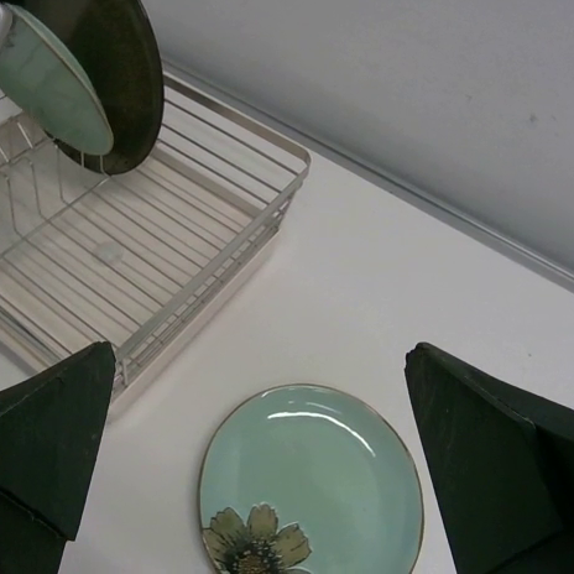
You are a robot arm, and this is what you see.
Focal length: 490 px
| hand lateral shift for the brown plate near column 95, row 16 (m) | 0.147 to the left |
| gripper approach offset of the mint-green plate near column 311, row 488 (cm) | 6.4 |
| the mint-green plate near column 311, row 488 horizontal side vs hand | right |
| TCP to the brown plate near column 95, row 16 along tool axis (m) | 0.378 |
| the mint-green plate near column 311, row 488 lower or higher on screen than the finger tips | lower |
